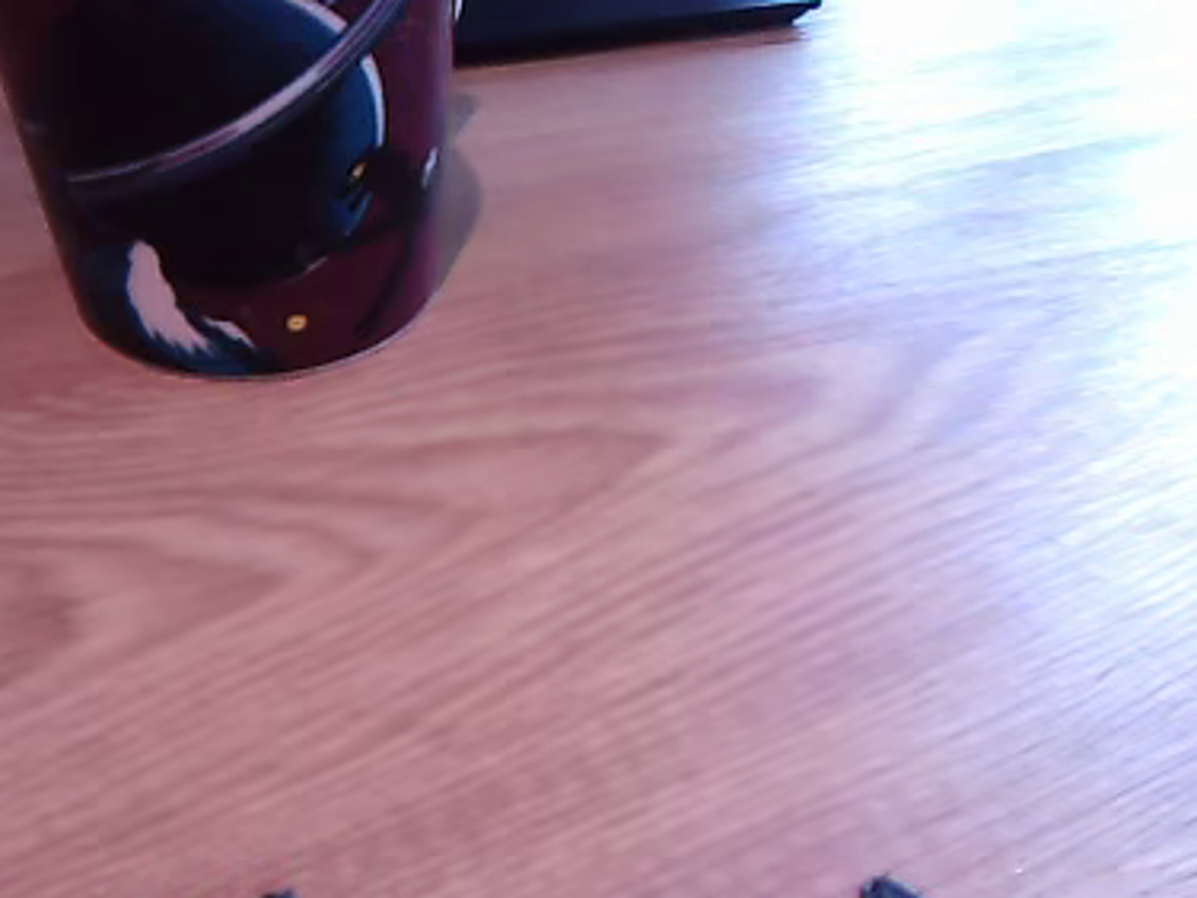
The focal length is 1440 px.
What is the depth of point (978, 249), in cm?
30.2
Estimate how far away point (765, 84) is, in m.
0.356
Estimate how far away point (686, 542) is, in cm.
23.4
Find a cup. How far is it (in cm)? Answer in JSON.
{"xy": [221, 14], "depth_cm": 21.3}
